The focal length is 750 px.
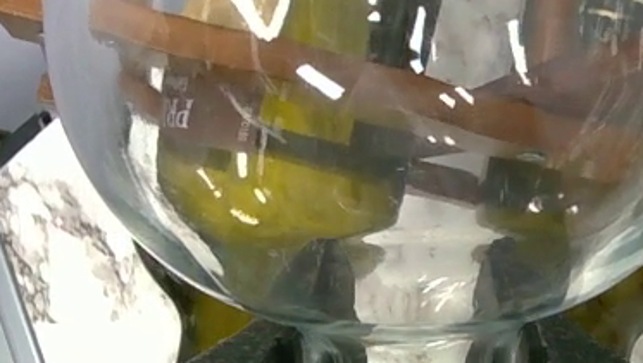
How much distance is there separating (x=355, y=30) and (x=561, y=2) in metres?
0.023

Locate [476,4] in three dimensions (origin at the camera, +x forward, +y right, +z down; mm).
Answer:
(78, 17, -19)

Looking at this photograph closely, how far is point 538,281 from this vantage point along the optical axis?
0.091 meters

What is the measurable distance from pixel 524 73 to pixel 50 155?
17.73 inches

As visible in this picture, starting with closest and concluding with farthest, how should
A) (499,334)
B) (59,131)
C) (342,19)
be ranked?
(342,19), (499,334), (59,131)

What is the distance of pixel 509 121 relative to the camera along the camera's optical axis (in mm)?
80

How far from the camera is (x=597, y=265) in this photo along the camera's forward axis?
9.4 centimetres

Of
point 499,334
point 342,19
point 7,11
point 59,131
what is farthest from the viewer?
point 59,131

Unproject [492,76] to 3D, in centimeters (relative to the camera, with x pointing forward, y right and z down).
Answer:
(7.9, 1.9, -1.1)

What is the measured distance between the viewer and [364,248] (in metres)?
0.088

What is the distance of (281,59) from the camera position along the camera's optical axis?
0.082 m

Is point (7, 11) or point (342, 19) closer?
point (342, 19)

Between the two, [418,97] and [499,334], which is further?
[499,334]

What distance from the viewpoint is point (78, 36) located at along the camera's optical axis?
0.098 metres

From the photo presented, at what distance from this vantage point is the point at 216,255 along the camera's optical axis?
9.7 centimetres

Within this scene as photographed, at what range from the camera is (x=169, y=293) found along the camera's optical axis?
419 millimetres

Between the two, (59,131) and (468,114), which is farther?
(59,131)

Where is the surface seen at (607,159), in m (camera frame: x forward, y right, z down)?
(0.085, 0.034, -0.003)

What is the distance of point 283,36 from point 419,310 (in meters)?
0.037

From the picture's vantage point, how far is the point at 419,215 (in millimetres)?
85

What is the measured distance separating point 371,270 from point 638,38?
42mm

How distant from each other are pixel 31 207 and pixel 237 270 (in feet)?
1.399

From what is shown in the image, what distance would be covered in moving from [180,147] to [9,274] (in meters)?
0.437
